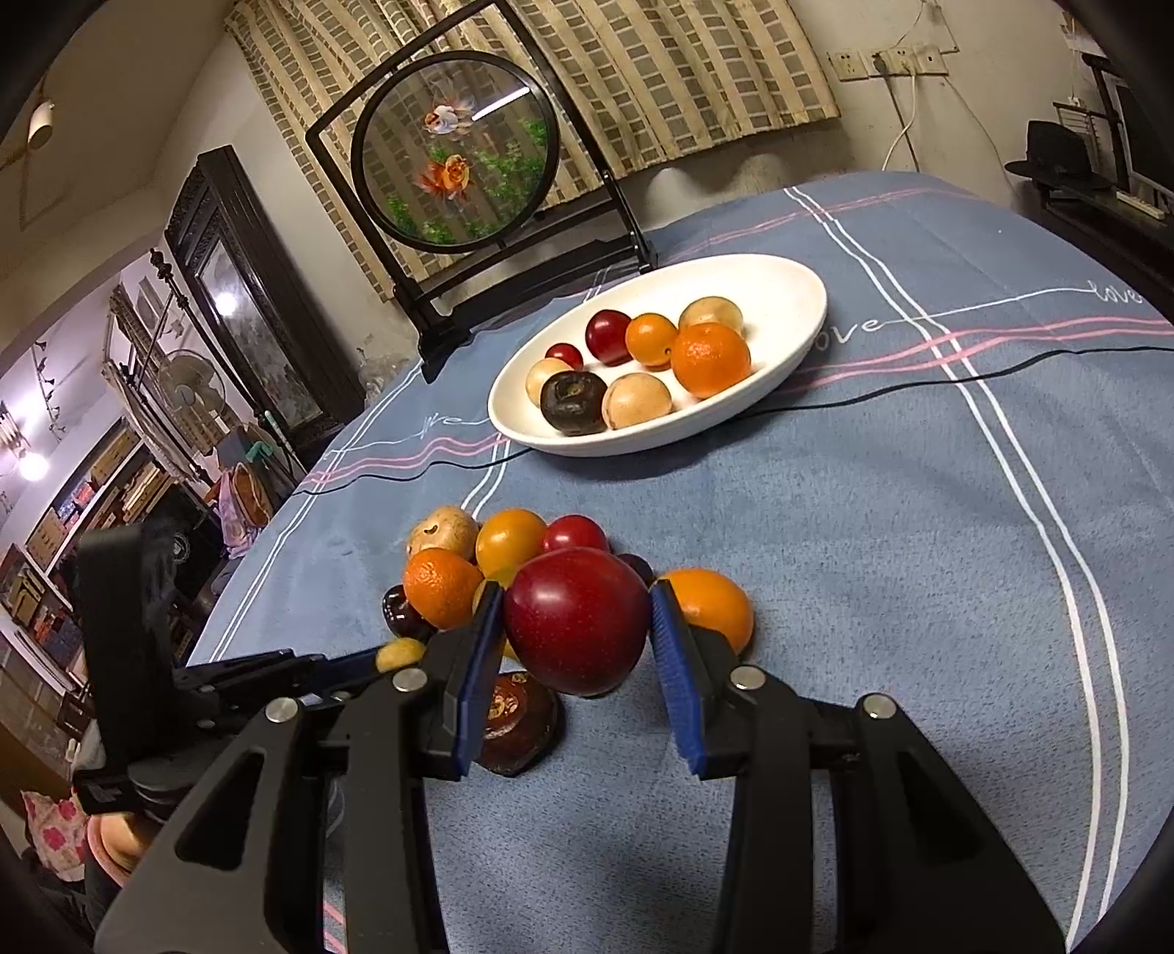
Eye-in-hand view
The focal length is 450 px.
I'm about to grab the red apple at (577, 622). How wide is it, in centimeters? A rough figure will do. Roughly 4 centimeters.
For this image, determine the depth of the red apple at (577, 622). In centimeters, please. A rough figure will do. Somewhere near 10 centimeters.
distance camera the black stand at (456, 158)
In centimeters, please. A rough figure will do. Maybe 46 centimeters.
